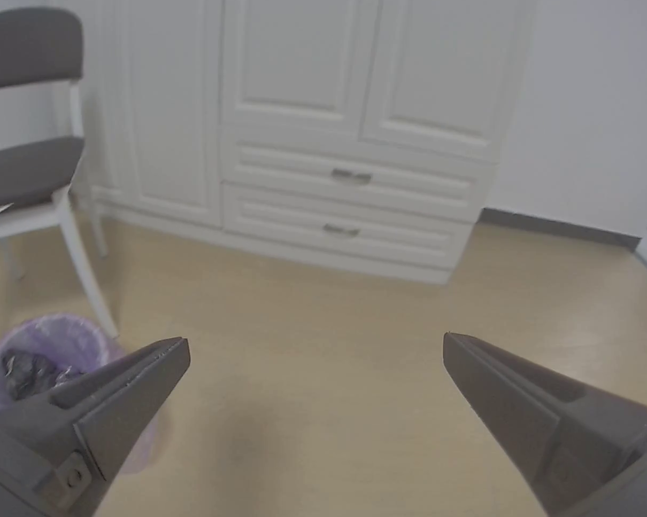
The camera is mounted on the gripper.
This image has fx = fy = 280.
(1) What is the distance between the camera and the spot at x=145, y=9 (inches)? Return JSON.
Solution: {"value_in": 19.2}
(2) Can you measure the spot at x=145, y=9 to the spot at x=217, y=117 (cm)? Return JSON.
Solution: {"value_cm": 40.9}
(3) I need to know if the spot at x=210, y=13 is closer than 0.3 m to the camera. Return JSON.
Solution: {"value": false}
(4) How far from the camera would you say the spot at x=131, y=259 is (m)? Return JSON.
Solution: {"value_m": 0.839}
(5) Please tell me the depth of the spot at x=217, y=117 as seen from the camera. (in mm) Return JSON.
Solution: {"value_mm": 680}
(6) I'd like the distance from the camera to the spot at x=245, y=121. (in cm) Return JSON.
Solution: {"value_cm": 67.7}
